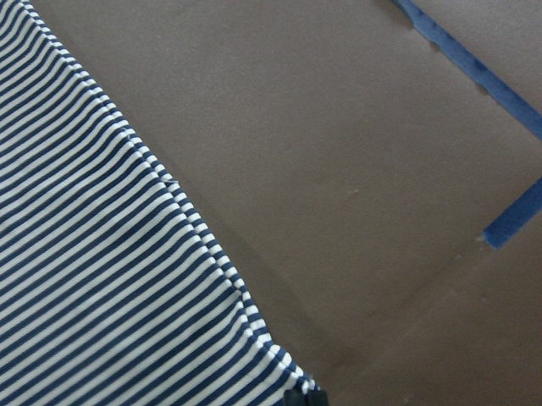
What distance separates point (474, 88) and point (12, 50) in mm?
250

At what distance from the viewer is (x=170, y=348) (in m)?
0.17

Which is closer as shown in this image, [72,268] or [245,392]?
[245,392]

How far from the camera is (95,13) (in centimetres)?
22.0

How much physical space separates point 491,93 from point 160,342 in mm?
195

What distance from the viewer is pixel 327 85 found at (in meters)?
0.20

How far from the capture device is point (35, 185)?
19.9cm

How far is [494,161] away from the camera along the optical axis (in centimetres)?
18.4

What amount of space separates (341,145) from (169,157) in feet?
0.28

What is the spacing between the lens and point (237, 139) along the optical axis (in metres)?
0.20

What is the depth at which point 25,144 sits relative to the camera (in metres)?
0.20

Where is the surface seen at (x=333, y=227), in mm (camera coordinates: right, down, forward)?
(28, 12, 182)

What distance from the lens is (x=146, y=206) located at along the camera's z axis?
188 millimetres

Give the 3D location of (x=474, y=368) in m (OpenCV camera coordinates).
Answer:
(0.085, 0.070, 0.164)

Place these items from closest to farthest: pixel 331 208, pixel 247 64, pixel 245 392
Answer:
pixel 245 392 → pixel 331 208 → pixel 247 64

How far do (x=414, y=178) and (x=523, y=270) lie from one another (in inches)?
2.42

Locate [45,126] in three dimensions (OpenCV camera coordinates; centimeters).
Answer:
(-12.0, -4.0, 20.7)

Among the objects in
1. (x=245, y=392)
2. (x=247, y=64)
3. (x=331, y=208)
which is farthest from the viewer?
(x=247, y=64)

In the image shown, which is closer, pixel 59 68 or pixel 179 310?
pixel 179 310

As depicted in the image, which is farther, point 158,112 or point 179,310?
point 158,112

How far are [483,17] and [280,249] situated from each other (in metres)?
0.16

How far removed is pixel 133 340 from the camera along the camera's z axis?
6.77 inches

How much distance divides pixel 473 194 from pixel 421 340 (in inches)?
2.78
